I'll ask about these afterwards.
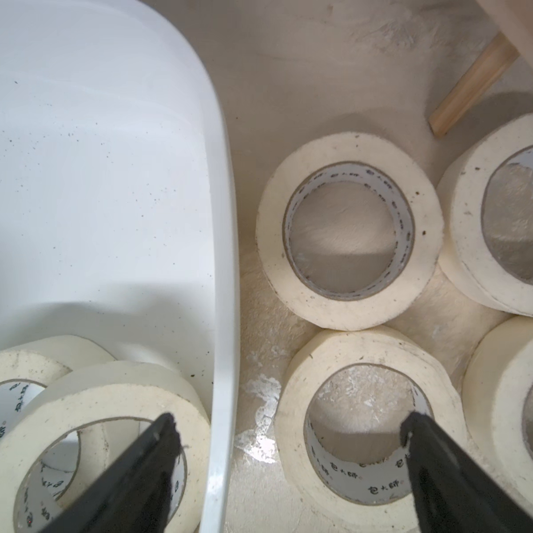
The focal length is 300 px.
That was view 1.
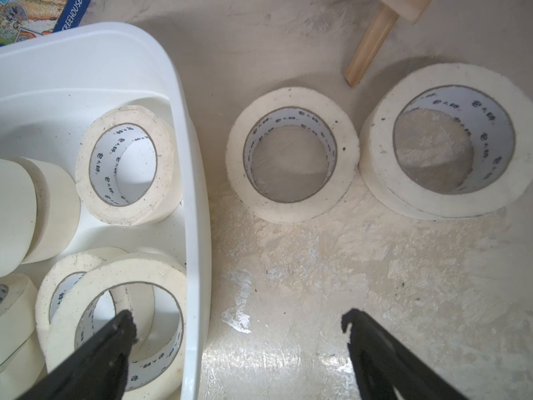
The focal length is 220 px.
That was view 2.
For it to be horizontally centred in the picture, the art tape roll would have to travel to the left.
